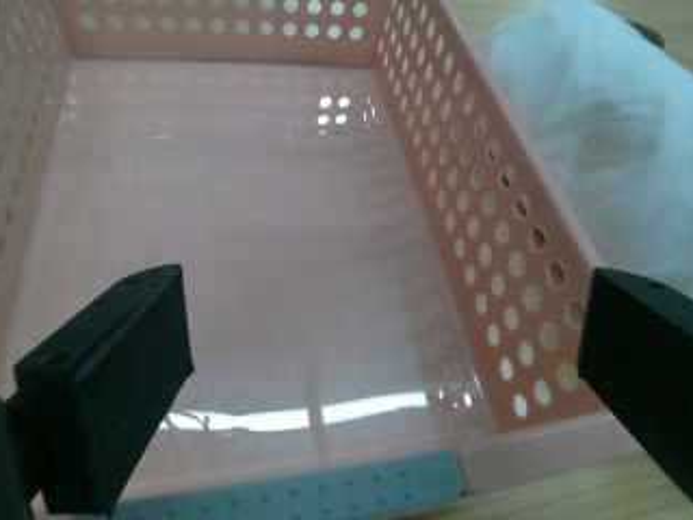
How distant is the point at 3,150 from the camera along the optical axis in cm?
19.3

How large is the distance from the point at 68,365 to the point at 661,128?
235mm

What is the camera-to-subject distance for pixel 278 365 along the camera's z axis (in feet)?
0.653

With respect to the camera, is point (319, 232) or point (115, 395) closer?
point (115, 395)

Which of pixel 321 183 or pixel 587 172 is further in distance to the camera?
pixel 321 183

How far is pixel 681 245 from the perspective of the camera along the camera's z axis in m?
0.183

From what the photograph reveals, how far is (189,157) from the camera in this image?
0.843 feet

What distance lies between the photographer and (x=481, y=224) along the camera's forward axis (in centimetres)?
20.2

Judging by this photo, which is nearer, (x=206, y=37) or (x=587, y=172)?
(x=587, y=172)

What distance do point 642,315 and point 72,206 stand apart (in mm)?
238

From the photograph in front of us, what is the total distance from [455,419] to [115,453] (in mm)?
155

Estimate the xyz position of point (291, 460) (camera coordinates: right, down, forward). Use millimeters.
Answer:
(-21, 76, 179)

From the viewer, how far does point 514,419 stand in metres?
0.184

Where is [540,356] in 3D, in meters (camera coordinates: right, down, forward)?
(0.069, 0.035, 0.168)

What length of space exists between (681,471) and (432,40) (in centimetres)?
22.1

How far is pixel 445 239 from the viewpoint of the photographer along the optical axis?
0.235 meters

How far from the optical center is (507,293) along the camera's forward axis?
0.608 feet
